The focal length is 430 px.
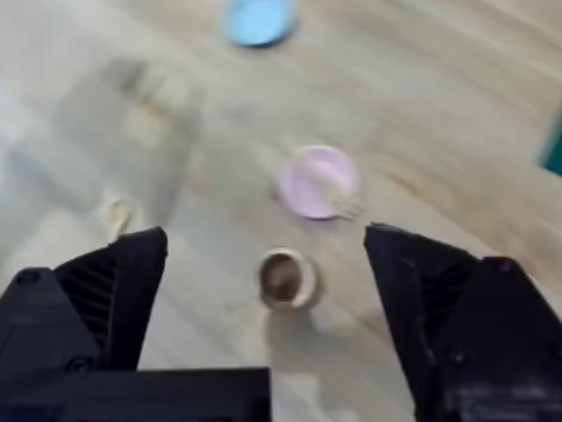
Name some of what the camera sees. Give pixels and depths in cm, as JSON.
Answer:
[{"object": "fork", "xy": [339, 202], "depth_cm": 44.7}, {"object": "container", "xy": [285, 279], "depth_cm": 40.5}, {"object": "pink plate", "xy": [308, 186], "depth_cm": 46.4}]

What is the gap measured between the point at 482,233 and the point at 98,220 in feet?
1.362

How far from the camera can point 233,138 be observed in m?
0.492

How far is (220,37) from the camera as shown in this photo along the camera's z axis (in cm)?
52.1

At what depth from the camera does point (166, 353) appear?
1.497 ft

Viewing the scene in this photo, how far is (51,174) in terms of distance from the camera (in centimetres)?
51.9

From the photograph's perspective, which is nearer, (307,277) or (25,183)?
(307,277)

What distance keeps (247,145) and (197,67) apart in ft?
0.398

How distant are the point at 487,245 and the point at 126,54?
470 mm

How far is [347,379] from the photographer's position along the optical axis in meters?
0.425

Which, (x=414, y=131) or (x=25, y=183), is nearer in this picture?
(x=414, y=131)

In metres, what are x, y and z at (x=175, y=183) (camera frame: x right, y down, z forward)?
(-0.121, -0.031, 0.492)

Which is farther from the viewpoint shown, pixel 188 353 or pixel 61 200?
pixel 61 200

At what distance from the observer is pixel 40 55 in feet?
1.829

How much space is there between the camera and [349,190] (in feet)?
1.472

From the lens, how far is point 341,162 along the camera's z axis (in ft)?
1.503

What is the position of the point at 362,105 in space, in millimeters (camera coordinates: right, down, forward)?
(89, -116, 477)

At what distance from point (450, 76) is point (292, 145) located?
0.599 feet
